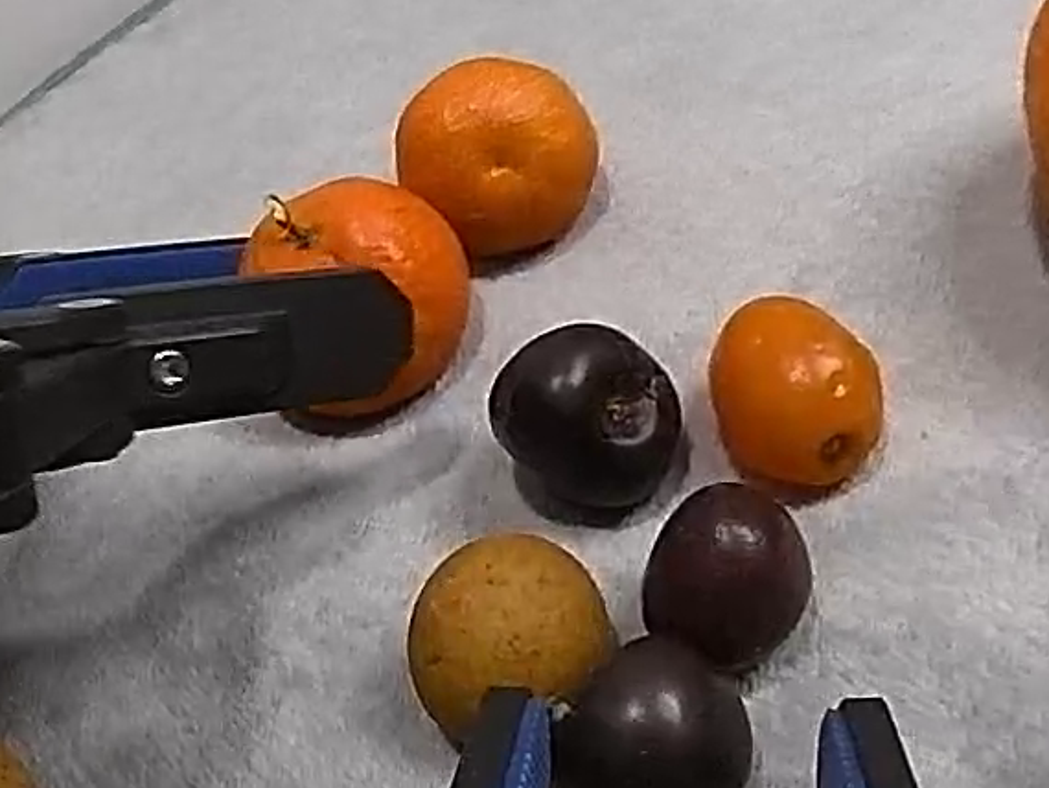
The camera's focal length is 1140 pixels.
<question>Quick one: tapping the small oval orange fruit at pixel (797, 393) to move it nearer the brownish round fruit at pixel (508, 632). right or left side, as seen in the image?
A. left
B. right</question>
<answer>B. right</answer>
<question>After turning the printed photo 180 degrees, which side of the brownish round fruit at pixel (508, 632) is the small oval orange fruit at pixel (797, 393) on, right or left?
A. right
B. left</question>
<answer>B. left</answer>
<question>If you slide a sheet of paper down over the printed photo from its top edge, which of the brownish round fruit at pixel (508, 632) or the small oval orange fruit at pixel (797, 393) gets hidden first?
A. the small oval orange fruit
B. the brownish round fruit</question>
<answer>A. the small oval orange fruit</answer>
